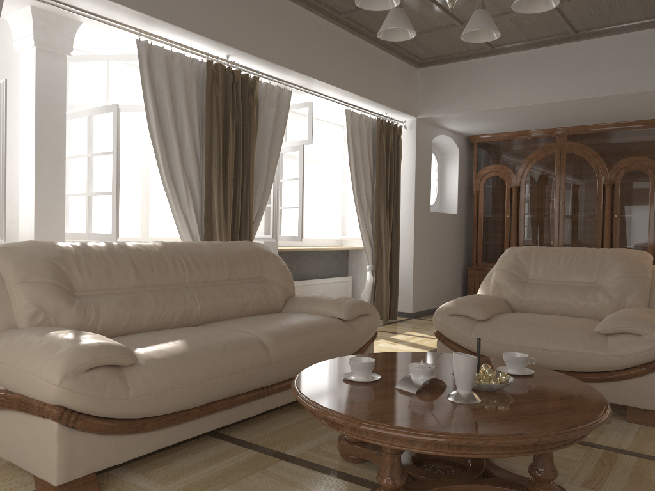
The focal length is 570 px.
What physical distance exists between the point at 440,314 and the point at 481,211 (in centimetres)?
425

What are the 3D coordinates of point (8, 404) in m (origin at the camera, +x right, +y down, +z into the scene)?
(-1.16, 0.58, 2.07)

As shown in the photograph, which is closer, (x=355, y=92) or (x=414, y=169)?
(x=355, y=92)

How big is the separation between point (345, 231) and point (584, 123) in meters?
3.08

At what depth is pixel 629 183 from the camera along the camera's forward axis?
6493mm

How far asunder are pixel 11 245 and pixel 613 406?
10.7 ft

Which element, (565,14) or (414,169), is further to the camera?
(414,169)

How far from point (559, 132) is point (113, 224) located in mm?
5416

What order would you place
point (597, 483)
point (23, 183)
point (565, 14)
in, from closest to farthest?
point (597, 483) < point (23, 183) < point (565, 14)

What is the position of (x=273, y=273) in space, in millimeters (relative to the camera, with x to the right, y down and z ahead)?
(-347, 183, 3647)

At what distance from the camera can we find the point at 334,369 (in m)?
2.36

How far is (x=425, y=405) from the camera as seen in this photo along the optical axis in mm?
1888

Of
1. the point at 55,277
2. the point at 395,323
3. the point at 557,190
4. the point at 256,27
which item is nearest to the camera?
the point at 55,277

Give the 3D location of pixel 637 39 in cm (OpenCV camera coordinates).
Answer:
(282, -187, 516)

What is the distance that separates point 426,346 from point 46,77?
11.5 feet

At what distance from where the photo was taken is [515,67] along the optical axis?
19.1 ft

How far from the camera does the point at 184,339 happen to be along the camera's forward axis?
2.51 metres

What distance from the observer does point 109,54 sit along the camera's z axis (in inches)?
171

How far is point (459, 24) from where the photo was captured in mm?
5154

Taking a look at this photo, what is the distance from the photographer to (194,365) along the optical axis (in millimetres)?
2364

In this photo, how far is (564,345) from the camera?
123 inches

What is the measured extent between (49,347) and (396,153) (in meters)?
4.87
